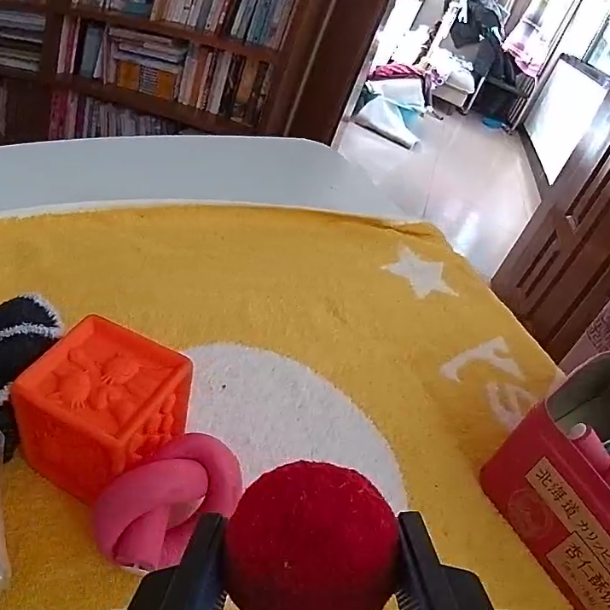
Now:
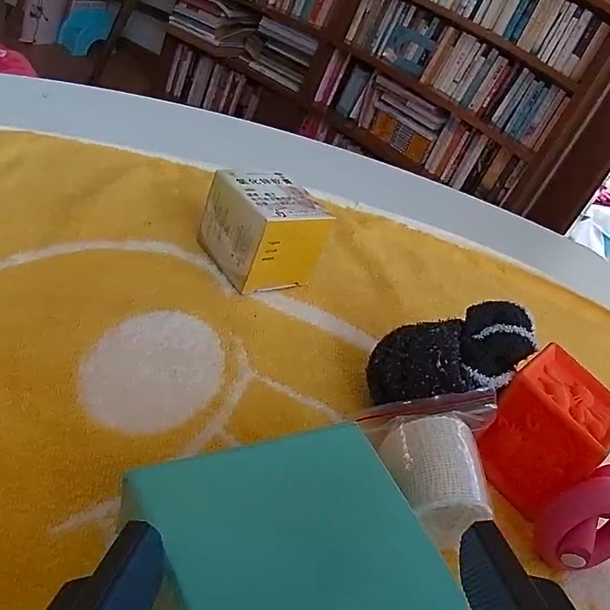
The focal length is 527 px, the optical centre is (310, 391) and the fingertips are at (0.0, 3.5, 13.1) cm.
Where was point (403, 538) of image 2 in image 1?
out of view
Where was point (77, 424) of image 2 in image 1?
out of view
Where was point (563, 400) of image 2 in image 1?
[78, 391]
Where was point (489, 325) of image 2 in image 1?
out of view
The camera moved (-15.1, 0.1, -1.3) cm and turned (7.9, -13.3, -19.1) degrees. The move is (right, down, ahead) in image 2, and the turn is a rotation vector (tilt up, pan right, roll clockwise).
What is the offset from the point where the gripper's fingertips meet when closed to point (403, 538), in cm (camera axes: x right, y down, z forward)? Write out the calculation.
In image 1: out of view, so can't triangulate
Depth by eye ≈ 15.3 cm
Right of the camera ≈ 2.8 cm
Down from the camera ≈ 4.5 cm
Offset = (right, down, depth) - fingertips = (2.8, 4.5, 15.3) - (0.0, 3.5, 13.1) = (2.8, 1.0, 2.2) cm
If I closed now, would that point be between the fingertips? no
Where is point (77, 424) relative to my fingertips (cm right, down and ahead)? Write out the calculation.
In image 1: out of view, so can't triangulate
Depth by eye ≈ 17.4 cm
Right of the camera ≈ -8.3 cm
Down from the camera ≈ 1.2 cm
Offset = (right, down, depth) - fingertips = (-8.3, 1.2, 17.4) - (0.0, 3.5, 13.1) = (-8.3, -2.3, 4.3) cm
If I closed now, would that point be between the fingertips? no
